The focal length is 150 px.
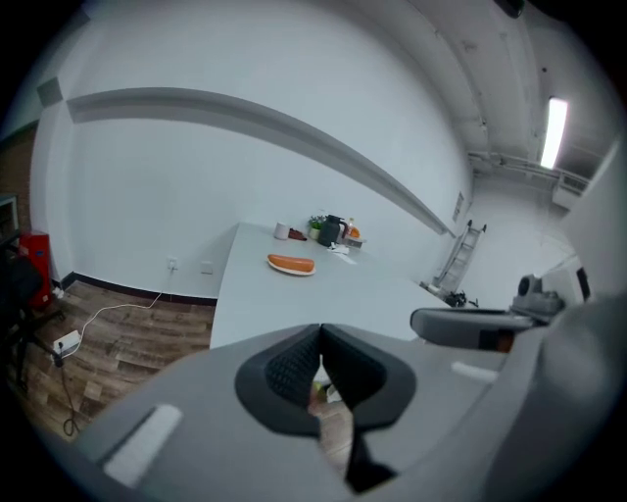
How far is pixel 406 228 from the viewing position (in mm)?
1718

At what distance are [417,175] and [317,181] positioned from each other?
114.3 cm

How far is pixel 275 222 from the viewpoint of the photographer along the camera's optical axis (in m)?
1.05

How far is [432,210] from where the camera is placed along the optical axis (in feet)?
5.38

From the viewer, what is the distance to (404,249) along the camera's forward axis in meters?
1.86

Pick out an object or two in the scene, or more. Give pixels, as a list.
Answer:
- ceiling strip light [555,130]

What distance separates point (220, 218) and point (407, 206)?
1.90 metres

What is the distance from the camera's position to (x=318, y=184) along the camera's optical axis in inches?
42.21

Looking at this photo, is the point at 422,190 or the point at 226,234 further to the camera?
the point at 422,190

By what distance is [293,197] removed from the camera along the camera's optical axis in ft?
3.38

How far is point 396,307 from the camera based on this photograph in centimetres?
47.4

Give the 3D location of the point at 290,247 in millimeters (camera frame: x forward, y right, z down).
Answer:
(762, -132, -22)

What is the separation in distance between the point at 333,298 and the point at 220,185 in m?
0.94

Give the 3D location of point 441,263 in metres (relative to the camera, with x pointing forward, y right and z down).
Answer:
(2.677, 2.761, 0.254)

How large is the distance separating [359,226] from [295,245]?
804mm

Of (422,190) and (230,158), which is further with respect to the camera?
(422,190)

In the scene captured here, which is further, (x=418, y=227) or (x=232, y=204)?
(x=418, y=227)

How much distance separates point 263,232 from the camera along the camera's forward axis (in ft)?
2.85
